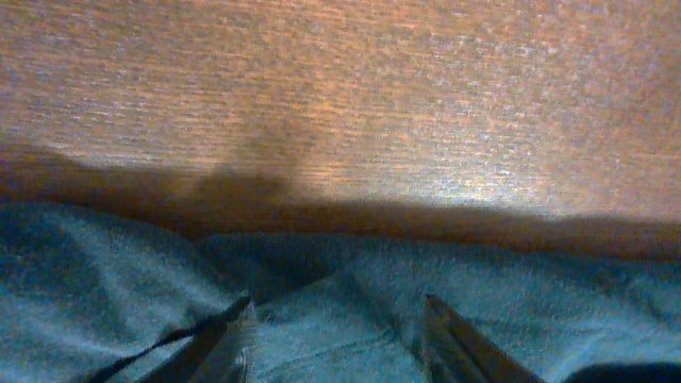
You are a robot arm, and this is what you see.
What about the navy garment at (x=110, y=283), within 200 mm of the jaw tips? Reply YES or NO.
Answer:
YES.
